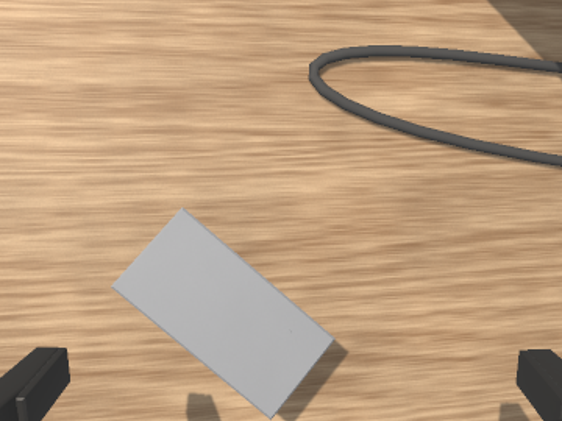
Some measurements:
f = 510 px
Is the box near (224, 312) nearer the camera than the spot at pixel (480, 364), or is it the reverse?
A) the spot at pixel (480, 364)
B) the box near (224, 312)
B)
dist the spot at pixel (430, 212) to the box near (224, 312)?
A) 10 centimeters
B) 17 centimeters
A)
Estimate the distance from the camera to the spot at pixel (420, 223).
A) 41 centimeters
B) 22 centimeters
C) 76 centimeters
B)
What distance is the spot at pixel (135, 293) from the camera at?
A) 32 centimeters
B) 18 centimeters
B)
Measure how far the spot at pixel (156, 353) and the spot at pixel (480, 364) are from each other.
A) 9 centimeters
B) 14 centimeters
B)
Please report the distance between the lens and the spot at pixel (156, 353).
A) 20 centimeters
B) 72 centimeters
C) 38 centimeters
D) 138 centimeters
A)
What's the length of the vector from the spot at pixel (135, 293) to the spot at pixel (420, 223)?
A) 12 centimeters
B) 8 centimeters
A)
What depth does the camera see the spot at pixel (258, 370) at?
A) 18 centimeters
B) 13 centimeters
A)
